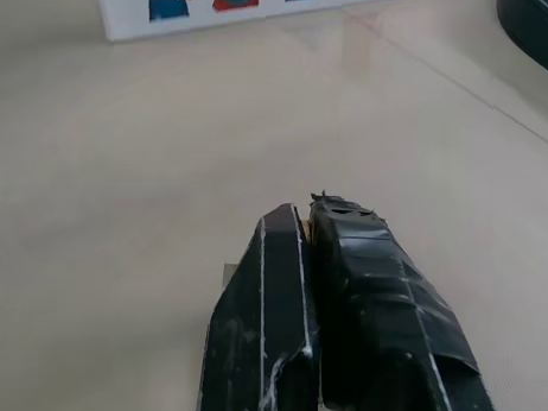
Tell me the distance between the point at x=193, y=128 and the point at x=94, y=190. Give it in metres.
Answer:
0.046
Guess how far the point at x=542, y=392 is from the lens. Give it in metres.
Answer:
0.117
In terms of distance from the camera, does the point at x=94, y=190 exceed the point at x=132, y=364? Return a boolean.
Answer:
True
